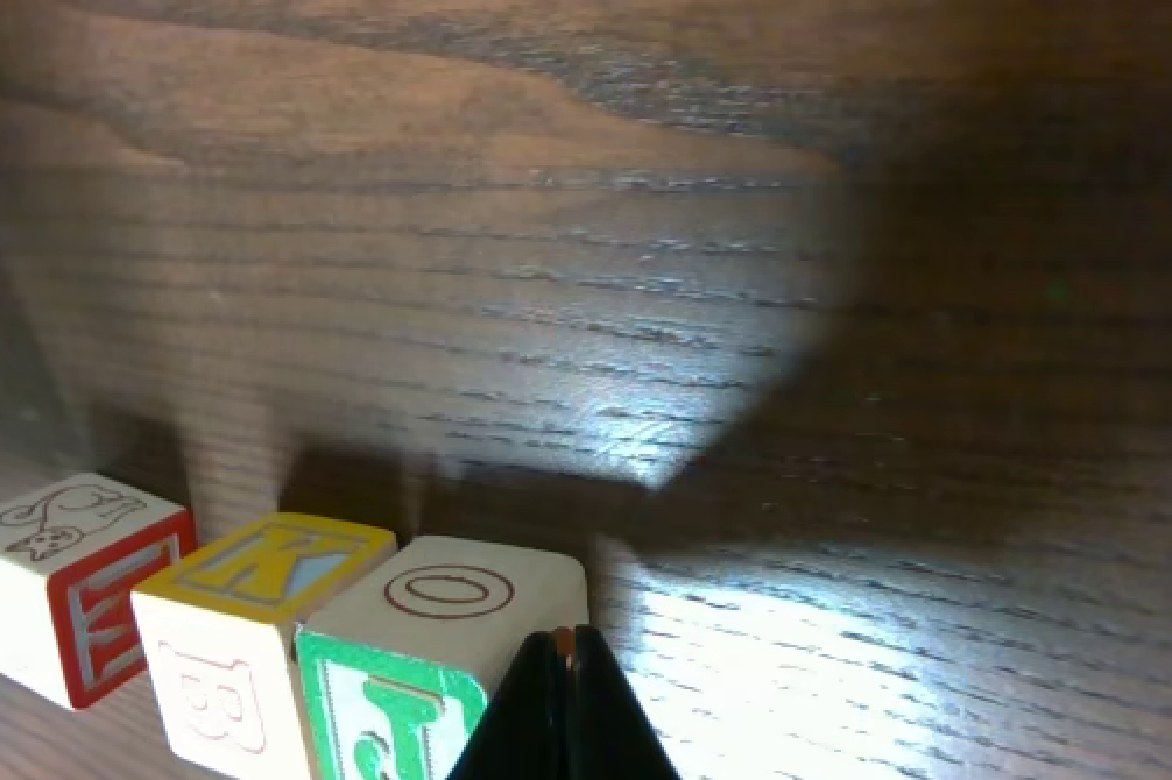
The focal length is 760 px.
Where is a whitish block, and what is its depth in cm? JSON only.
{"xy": [408, 643], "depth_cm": 9.2}
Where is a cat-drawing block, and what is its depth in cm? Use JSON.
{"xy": [52, 555], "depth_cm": 13.0}
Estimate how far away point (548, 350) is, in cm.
10.4
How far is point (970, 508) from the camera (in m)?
0.09
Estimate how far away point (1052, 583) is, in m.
0.08
